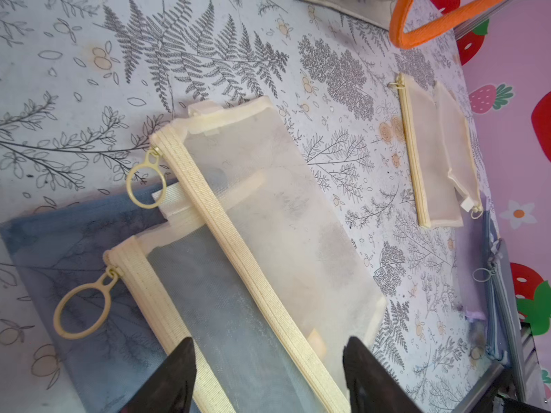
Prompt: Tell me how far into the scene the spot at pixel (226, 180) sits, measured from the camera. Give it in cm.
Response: approx. 18 cm

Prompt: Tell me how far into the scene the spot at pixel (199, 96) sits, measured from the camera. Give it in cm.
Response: approx. 18 cm

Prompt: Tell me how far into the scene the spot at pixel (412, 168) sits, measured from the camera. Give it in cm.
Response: approx. 34 cm

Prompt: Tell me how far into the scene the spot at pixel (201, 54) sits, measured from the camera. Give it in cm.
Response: approx. 19 cm

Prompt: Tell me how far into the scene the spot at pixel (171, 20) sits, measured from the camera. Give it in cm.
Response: approx. 18 cm

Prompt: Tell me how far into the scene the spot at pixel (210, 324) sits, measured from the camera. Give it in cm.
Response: approx. 15 cm

